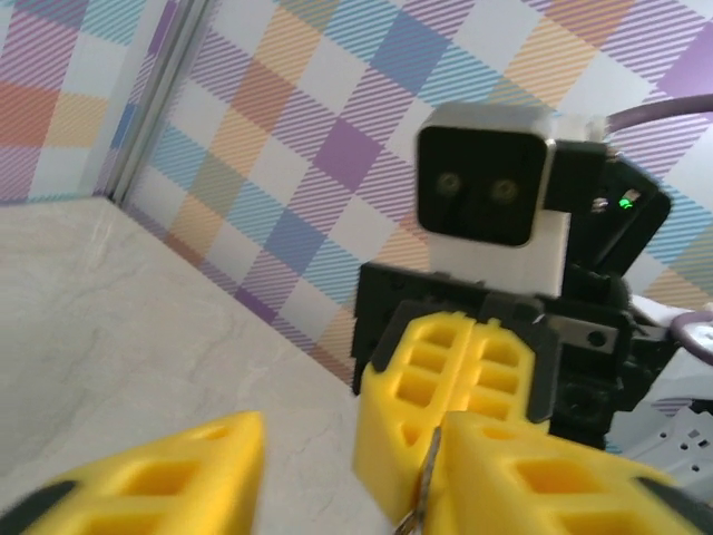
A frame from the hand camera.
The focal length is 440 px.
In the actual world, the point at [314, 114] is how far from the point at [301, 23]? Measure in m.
It comes to 0.138 m.

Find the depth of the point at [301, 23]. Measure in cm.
Approximately 68.3 cm.

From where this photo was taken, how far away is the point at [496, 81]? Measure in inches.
About 24.9 in.

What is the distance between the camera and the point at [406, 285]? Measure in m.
I'd estimate 0.170 m.

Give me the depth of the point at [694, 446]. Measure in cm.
Looks like 37.6 cm.

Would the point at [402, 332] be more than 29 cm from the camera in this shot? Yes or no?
no

